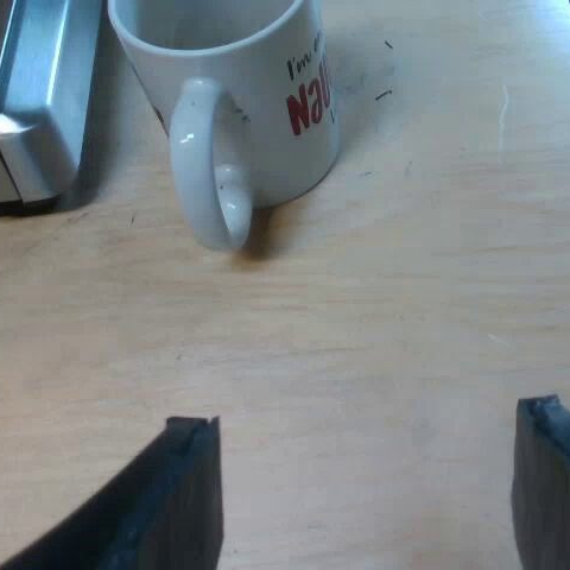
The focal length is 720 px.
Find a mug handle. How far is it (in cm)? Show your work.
Position in the image: (215, 192)
Edges: (185, 81), (228, 249)
Span in pixels = √((228 − 185)² + (249 − 81)²) = 173 px
Physical span ≈ 6.8 cm
Depth = focal length × physical span ÷ span in pixels = 720 × 6.8 ÷ 173 = 28.3 cm
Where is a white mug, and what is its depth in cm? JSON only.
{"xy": [233, 71], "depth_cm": 27.8}
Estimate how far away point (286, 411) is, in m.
0.297
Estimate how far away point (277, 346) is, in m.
0.313
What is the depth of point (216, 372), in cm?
30.9
